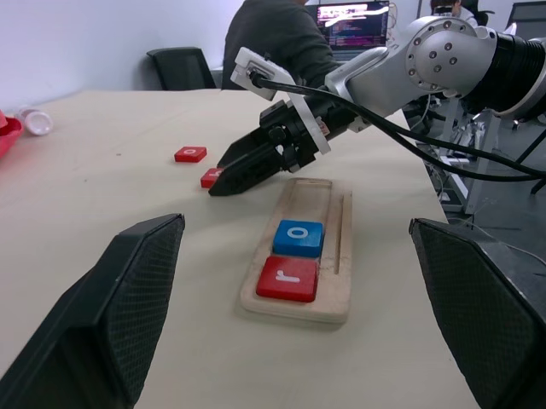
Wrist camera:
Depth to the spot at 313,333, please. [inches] About 6.9 inches
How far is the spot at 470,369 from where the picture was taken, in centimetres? About 7.2 centimetres
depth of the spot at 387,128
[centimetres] About 26.8 centimetres
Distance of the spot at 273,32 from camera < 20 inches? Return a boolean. False
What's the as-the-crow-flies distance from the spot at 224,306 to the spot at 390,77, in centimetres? About 21.3 centimetres
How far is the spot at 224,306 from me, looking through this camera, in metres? About 0.193 metres
